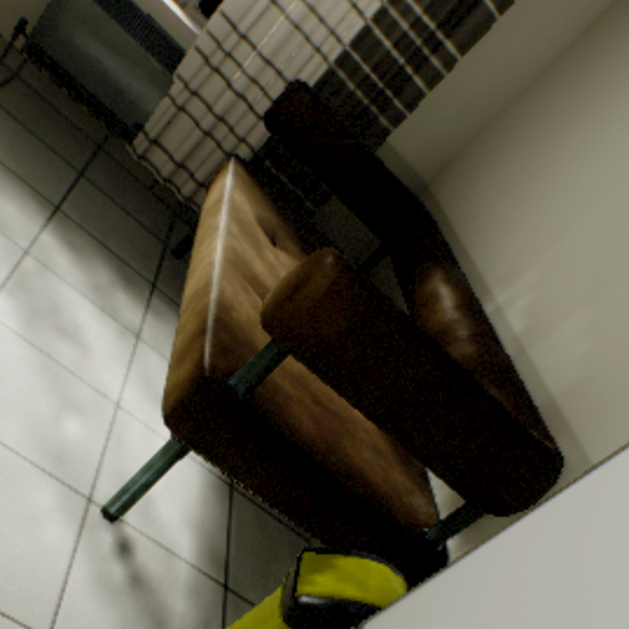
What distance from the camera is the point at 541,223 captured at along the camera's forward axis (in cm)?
308

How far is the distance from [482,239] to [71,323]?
1.75 meters

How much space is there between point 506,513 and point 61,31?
3.03 m

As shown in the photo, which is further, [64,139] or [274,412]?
[64,139]

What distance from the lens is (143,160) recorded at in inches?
157

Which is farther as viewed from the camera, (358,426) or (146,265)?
(146,265)

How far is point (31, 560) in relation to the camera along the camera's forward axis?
165cm

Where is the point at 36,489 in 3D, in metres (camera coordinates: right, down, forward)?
(-0.73, 0.46, 1.84)

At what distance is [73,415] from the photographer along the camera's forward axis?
220cm

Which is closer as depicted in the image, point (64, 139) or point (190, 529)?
point (190, 529)

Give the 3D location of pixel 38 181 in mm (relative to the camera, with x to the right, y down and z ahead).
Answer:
(-1167, -527, 3220)

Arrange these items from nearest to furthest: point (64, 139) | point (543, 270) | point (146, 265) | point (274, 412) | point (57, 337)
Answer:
1. point (274, 412)
2. point (57, 337)
3. point (543, 270)
4. point (146, 265)
5. point (64, 139)

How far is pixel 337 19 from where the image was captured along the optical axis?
12.4 feet

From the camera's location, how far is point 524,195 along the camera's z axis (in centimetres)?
335

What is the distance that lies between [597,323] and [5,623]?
1.88 m

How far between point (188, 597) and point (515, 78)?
312cm

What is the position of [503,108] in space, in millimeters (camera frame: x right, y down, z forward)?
(904, -950, 4156)

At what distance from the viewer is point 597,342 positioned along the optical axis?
234 cm

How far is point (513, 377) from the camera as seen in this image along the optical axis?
7.66 ft

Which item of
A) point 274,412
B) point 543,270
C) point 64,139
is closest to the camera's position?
point 274,412

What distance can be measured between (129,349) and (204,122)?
5.04 feet

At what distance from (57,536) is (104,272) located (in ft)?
4.88

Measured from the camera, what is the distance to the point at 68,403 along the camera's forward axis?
223 cm
